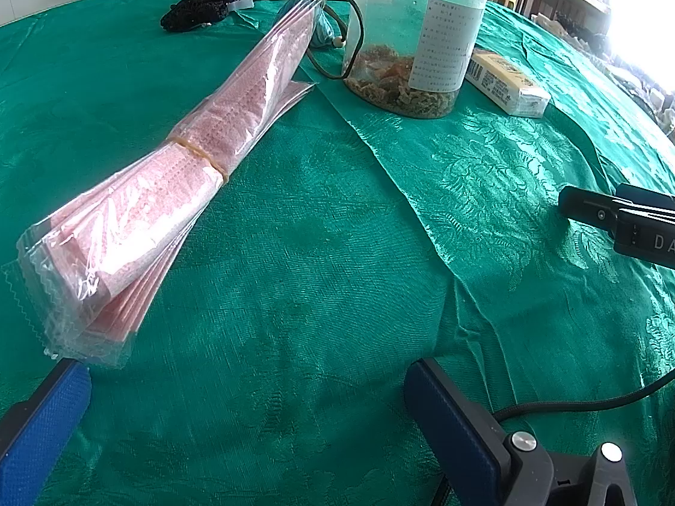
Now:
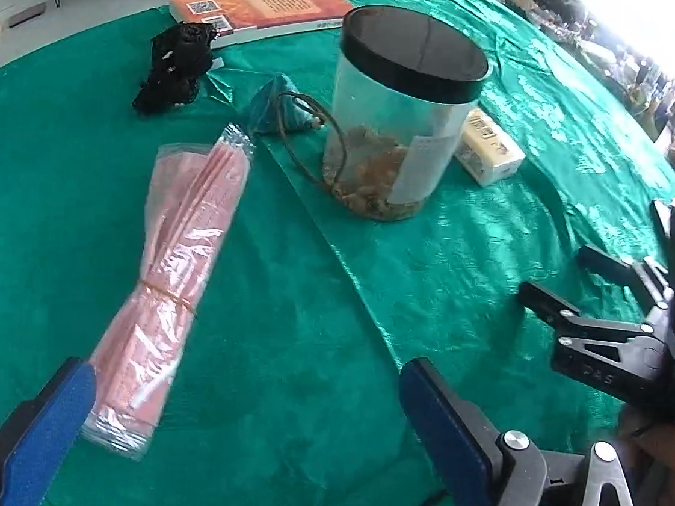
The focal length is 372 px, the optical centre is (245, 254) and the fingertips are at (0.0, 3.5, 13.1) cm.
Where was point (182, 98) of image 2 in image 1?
[210, 18]
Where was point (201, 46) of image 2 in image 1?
out of view
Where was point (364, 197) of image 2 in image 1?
[385, 87]
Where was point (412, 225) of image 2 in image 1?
[437, 124]
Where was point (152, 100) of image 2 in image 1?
[181, 16]
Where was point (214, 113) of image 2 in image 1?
[239, 33]
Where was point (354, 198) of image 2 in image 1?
[374, 88]
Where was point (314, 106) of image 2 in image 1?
[337, 22]
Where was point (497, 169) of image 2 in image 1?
[523, 97]
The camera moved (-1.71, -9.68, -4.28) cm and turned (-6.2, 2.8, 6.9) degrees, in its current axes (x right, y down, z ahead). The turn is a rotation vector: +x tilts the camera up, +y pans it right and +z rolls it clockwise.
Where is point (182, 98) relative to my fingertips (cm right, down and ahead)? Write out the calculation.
Match in image 1: (210, 18)
Lens distortion: too large to triangulate
Estimated depth ≈ 29.5 cm
Right of the camera ≈ -5.4 cm
Down from the camera ≈ -13.3 cm
Offset = (right, down, depth) - fingertips = (-5.4, -13.3, 29.5) - (0.0, 3.5, 13.1) = (-5.4, -16.8, 16.4) cm
Between the fingers? no
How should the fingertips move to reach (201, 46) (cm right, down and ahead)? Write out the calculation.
Match in image 1: out of view, so can't triangulate
Estimated depth ≈ 28.5 cm
Right of the camera ≈ -3.8 cm
Down from the camera ≈ -18.1 cm
Offset = (right, down, depth) - fingertips = (-3.8, -18.1, 28.5) - (0.0, 3.5, 13.1) = (-3.8, -21.6, 15.4) cm
Between the fingers? no
